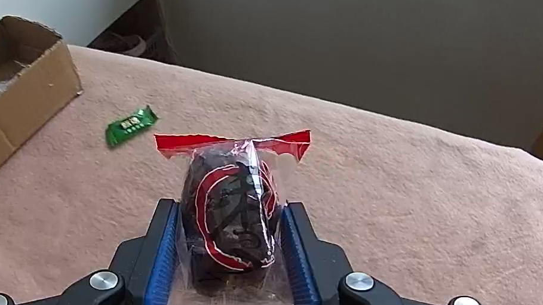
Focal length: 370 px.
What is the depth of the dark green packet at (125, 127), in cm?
32.3
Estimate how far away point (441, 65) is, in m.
0.651
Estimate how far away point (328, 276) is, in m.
0.078
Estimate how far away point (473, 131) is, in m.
0.716
